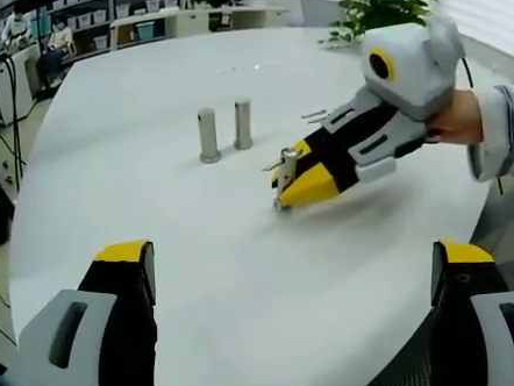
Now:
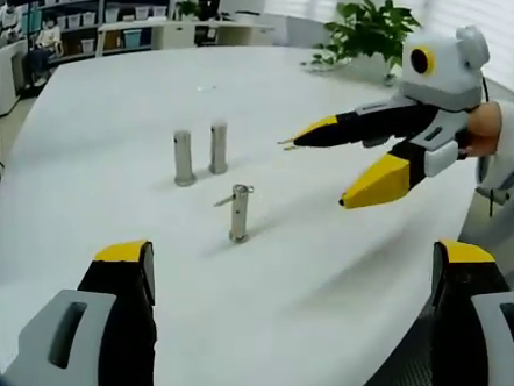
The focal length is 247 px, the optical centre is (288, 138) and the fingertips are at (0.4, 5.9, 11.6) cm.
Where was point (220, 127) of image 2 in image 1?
[244, 103]
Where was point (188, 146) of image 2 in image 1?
[212, 124]
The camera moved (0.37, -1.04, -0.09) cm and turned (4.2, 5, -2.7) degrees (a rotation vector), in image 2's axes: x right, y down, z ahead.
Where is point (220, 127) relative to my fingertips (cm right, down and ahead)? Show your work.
Match in image 1: (244, 103)
Lens distortion: small
Without the rotation = (244, 103) rotated by (-4.2, -5, 2.7) degrees = (223, 118)
Parallax in y = 118 - 127 = -9 px, too small to triangulate
Estimated depth ~ 28.0 cm
Right of the camera ~ -7.9 cm
Down from the camera ~ -1.3 cm
From the fingertips = (right, down, depth) - fingertips = (-7.9, -1.3, 28.0) - (0.4, 5.9, 11.6) = (-8.3, -7.2, 16.4) cm
Between the fingers? no
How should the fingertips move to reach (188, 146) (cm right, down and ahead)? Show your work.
Match in image 1: (212, 124)
Lens distortion: small
Without the rotation = (212, 124) rotated by (-4.2, -5, 2.7) degrees = (188, 138)
Parallax in y = 138 - 146 = -8 px, too small to triangulate
Estimated depth ~ 25.8 cm
Right of the camera ~ -11.1 cm
Down from the camera ~ 0.9 cm
From the fingertips = (right, down, depth) - fingertips = (-11.1, 0.9, 25.8) - (0.4, 5.9, 11.6) = (-11.5, -5.0, 14.2) cm
Between the fingers? no
